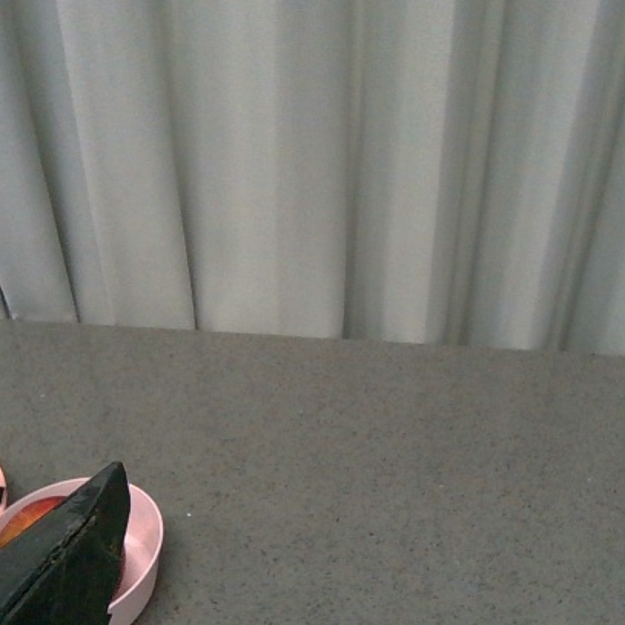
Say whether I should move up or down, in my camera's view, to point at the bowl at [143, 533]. Down
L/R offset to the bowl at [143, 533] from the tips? Left: 0.131 m
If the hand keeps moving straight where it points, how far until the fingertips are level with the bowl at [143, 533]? 0.227 m
